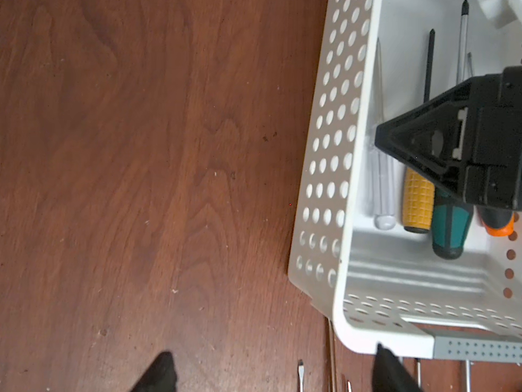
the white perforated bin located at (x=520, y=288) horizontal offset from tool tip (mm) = right 198
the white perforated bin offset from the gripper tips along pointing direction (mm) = 150
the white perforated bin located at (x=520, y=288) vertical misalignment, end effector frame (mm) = down 127
